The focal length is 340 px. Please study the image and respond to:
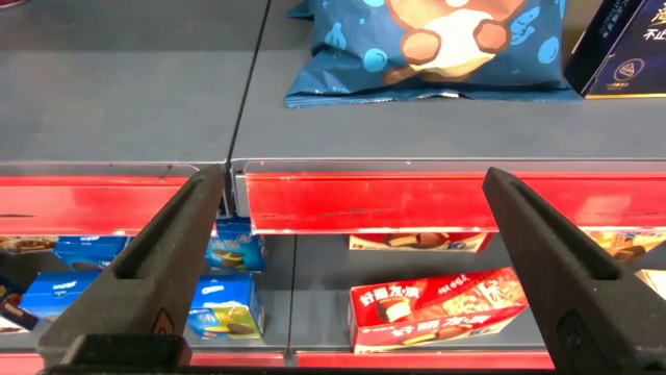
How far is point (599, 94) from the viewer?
9.62 inches

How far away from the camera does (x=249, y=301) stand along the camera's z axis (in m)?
0.450

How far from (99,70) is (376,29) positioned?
22.9cm

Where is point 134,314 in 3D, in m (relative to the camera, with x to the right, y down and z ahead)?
(-0.038, 0.025, 0.064)

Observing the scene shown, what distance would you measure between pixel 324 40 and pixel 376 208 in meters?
0.119

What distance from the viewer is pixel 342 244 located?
62.7 centimetres

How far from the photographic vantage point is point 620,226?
217 millimetres

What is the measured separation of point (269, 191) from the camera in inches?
8.11

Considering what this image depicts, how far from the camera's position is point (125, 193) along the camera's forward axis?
0.208 meters

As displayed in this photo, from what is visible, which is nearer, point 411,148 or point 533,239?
point 533,239

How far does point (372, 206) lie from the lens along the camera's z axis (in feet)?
0.693

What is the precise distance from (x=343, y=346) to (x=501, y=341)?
24.5 centimetres

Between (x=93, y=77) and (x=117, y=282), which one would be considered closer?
(x=117, y=282)

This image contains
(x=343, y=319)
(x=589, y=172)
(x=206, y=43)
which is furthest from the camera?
(x=343, y=319)

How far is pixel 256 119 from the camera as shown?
23.3 cm

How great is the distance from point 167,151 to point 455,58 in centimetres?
19.1

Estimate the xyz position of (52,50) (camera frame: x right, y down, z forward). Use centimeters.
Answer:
(-24.6, -12.0, 29.5)

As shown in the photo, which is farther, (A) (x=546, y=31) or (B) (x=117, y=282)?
(A) (x=546, y=31)

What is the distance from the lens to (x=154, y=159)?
0.691 ft

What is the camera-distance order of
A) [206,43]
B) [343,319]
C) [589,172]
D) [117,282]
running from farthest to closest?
[343,319] > [206,43] > [589,172] > [117,282]

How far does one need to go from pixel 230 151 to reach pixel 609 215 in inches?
9.72

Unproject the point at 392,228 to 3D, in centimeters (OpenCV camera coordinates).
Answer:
(4.0, 2.7, 21.9)

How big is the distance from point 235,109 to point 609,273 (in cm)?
22.3
